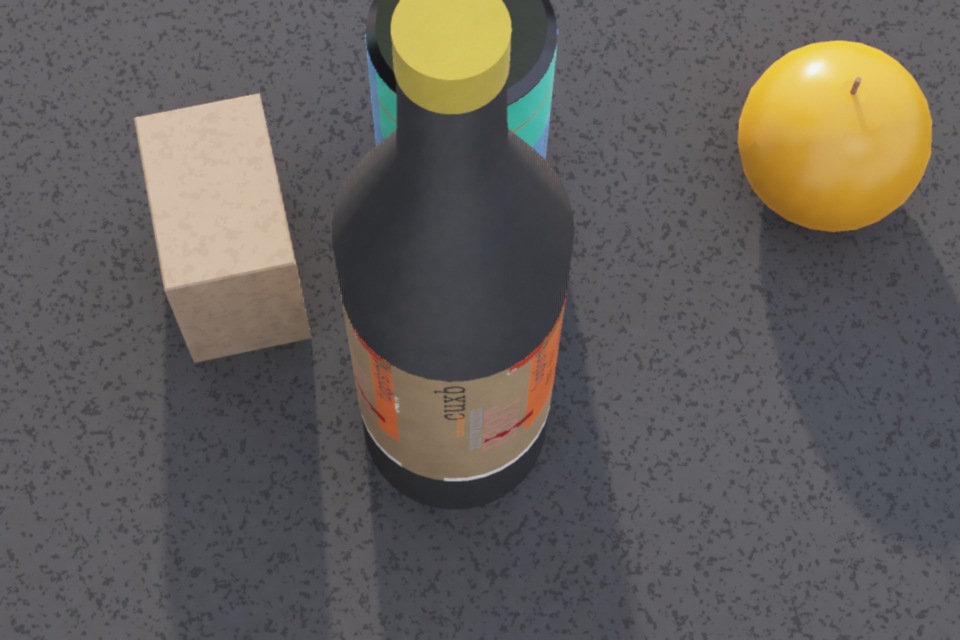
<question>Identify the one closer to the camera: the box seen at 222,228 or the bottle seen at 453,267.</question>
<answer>the bottle</answer>
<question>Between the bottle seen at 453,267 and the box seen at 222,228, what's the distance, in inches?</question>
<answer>7.1 inches</answer>
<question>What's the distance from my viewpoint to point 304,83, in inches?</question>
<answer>29.7 inches</answer>
